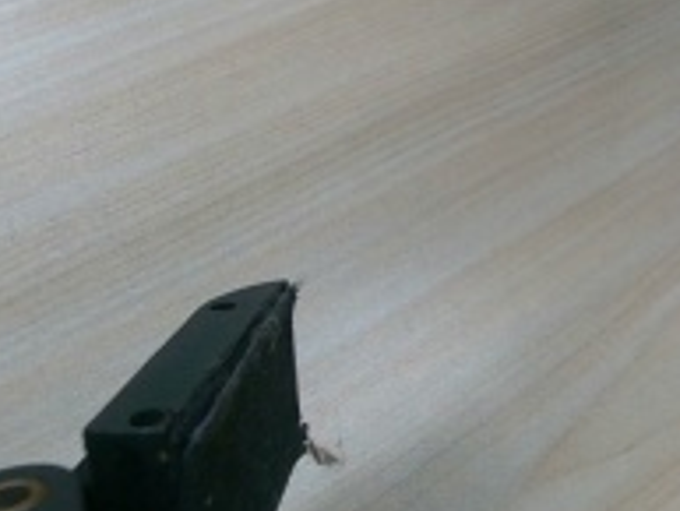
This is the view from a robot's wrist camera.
camera to the point at (x=22, y=477) distance pls
Report lengths in cm.
Answer:
Approximately 7.3 cm.
camera to the point at (x=255, y=61) distance pls
Report lengths in cm.
Answer:
Approximately 18.9 cm.
camera to the point at (x=227, y=89) distance pls
Report lengths in cm.
Answer:
Approximately 18.4 cm.
camera to the point at (x=75, y=216) distance pls
Report lengths in cm.
Answer:
Approximately 16.6 cm.
camera to the point at (x=361, y=262) distance pls
Report lengths in cm.
Answer:
Approximately 16.2 cm.
